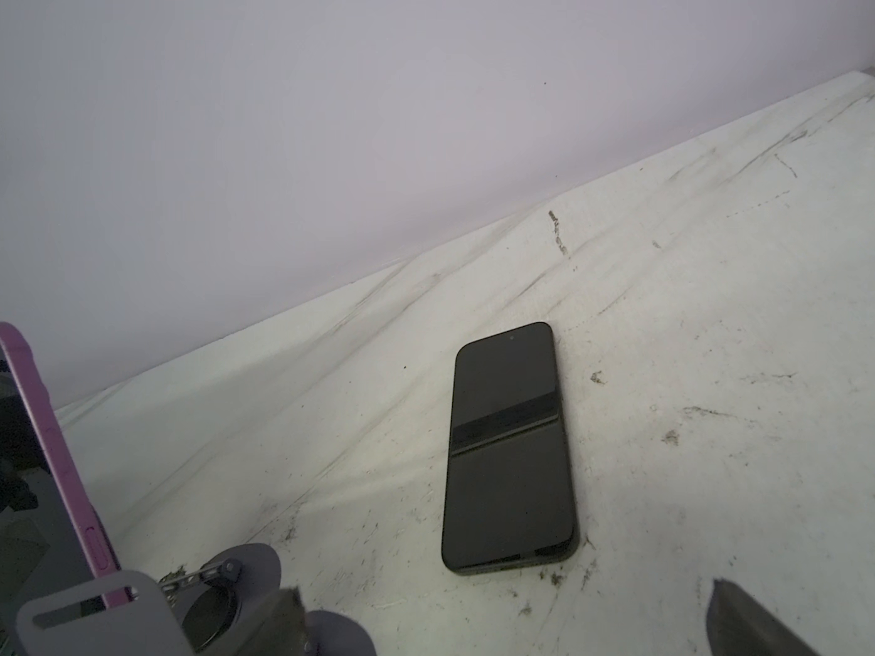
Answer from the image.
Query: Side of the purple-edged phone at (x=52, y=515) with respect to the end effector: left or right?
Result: left
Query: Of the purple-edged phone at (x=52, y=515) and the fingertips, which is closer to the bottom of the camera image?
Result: the fingertips
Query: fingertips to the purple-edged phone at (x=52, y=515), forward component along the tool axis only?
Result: 0.069 m
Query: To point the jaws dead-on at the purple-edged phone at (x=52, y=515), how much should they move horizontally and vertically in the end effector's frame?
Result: left by 0.182 m, down by 0.044 m
